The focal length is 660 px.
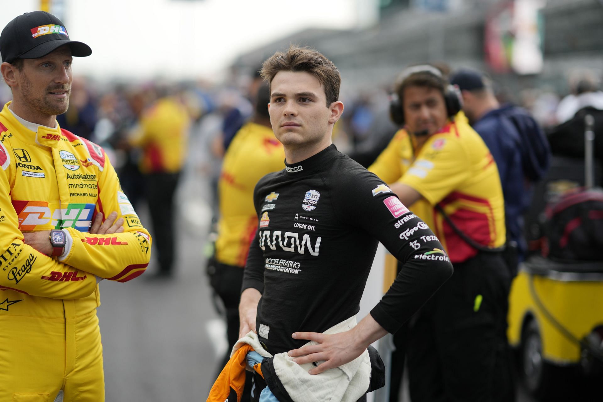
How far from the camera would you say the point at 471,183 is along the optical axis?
3.80m

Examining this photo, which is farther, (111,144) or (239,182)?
(111,144)

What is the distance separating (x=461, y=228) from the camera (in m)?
3.86

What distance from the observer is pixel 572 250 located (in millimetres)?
4949

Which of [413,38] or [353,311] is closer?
[353,311]

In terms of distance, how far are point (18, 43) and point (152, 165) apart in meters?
6.39

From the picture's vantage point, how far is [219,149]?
418 inches

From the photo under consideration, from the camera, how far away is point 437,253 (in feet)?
7.55

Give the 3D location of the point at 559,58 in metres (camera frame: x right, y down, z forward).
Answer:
(9.81, -5.44, 25.02)

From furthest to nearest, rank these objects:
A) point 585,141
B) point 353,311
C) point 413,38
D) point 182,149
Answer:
1. point 413,38
2. point 182,149
3. point 585,141
4. point 353,311

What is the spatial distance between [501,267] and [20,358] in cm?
267

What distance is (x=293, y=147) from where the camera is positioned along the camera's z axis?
2.57m

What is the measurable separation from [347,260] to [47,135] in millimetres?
1391

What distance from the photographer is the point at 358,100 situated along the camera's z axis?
2520cm

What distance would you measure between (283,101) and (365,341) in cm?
97

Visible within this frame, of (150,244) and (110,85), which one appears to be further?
(110,85)

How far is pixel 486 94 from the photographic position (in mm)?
5258

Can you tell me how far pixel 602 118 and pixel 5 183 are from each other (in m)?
4.94

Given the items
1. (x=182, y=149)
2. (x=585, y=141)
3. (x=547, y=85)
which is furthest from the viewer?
(x=547, y=85)

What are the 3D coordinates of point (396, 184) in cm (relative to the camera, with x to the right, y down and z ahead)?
(52, -9, 361)

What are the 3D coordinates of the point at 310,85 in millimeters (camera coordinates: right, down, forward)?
(36, -444, 2521)

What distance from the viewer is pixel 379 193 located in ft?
7.81

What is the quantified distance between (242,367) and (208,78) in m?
26.8
